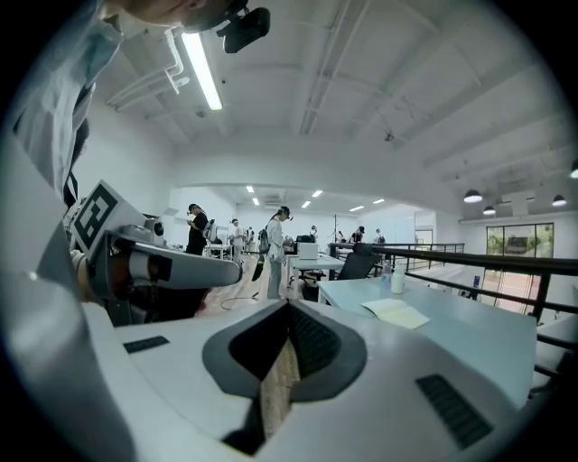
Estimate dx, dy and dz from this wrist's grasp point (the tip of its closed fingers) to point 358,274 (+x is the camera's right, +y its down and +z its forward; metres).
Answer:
(0.762, 0.450, 1.321)

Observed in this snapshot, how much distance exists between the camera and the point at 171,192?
2222 millimetres

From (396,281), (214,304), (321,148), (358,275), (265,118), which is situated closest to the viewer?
(396,281)

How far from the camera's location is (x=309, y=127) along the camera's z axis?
2433 millimetres

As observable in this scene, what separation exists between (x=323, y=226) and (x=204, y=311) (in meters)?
4.799

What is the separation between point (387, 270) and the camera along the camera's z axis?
0.854 meters

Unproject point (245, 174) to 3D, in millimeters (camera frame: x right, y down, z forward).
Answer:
(-933, -1123, 2502)

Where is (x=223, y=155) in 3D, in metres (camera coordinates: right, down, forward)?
(-1.428, -1.572, 2.436)

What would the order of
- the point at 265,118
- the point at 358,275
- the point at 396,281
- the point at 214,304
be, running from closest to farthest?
the point at 396,281 → the point at 358,275 → the point at 214,304 → the point at 265,118

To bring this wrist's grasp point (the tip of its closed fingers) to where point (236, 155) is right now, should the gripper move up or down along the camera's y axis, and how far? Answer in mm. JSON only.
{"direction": "up", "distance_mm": 1611}

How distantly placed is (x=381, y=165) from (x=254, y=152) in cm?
317.1

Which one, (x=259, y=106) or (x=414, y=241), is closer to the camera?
(x=259, y=106)

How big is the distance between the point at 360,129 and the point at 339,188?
149.7cm

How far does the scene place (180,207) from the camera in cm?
256.2

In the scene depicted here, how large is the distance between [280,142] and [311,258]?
8.085ft

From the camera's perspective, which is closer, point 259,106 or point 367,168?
point 259,106

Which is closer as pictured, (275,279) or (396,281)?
(396,281)

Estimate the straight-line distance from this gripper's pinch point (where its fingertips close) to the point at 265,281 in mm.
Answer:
3299

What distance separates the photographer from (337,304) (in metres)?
0.652

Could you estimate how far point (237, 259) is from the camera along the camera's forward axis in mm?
3814

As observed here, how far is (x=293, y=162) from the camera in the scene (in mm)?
2649

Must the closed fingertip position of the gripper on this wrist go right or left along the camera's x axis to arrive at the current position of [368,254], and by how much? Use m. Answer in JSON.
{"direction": "right", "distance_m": 0.905}

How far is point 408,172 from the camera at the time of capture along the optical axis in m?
3.135

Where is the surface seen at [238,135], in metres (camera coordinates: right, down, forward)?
(-1.158, -2.074, 2.484)

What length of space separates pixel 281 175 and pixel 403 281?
2574mm

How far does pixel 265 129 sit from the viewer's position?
2.561 m

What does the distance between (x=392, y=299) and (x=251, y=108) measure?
3.308 meters
